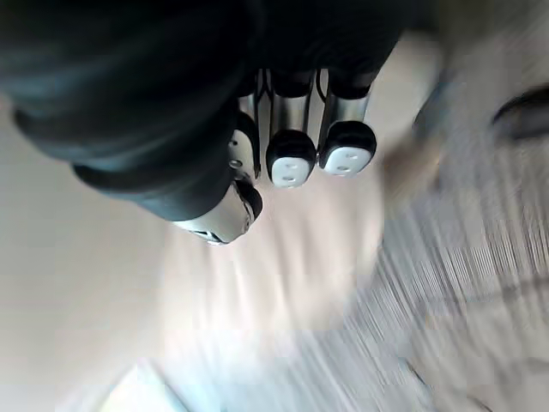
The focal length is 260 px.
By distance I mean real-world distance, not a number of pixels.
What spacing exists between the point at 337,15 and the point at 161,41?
47 millimetres

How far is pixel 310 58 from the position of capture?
0.242ft

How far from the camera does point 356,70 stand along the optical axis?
79mm

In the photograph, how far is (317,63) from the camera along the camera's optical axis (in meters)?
0.075

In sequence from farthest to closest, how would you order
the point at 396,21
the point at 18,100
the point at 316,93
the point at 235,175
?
the point at 316,93 > the point at 235,175 > the point at 396,21 > the point at 18,100

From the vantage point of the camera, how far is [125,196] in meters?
0.070

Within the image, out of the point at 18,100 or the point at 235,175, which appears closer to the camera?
the point at 18,100

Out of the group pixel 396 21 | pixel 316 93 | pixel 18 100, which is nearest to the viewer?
pixel 18 100

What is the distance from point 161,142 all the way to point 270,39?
3.9cm

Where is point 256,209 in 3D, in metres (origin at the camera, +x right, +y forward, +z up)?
(-0.008, 0.188, 0.005)

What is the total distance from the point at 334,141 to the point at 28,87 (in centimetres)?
8.9

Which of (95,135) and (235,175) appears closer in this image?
(95,135)

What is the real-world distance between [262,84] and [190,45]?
5.6cm

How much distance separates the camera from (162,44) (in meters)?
0.045

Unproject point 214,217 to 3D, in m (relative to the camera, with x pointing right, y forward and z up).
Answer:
(-0.021, 0.105, -0.001)

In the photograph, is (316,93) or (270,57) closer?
(270,57)

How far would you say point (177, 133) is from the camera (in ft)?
0.197

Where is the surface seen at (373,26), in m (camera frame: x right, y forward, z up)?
(0.028, 0.067, 0.049)

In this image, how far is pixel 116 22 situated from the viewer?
39 mm

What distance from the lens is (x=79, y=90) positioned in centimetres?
4.6

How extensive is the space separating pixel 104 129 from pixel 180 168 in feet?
0.064

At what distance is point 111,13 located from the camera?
0.127 ft
